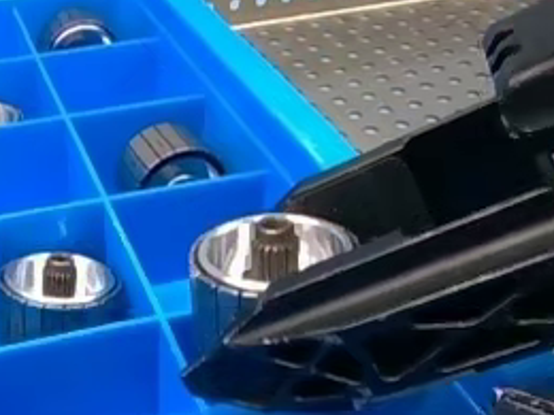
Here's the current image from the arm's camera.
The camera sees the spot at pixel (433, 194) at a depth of 0.184 metres.
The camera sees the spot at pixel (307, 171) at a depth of 0.227 metres.
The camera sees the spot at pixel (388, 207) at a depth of 0.189 metres.
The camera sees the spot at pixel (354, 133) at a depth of 0.364 metres.
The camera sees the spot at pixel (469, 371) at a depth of 0.145 metres.
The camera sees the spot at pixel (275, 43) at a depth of 0.456 metres.
